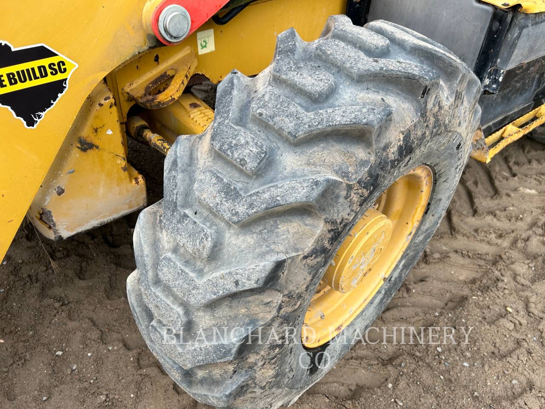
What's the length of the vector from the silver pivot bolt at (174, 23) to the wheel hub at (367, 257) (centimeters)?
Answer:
71
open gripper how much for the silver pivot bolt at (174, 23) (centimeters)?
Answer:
7
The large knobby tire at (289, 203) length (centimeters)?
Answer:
79
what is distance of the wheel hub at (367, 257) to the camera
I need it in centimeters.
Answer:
173
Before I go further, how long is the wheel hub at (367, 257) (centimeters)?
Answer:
55
